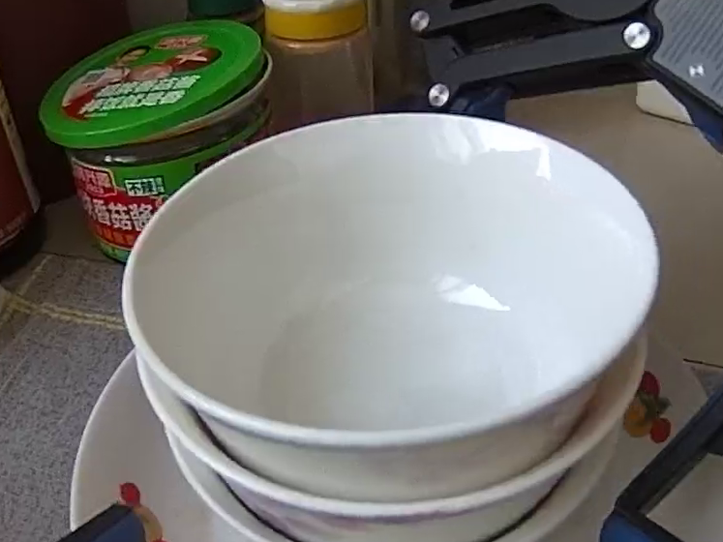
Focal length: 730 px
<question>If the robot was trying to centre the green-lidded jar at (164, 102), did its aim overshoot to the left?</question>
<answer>No</answer>
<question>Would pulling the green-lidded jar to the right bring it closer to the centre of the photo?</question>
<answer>Yes</answer>
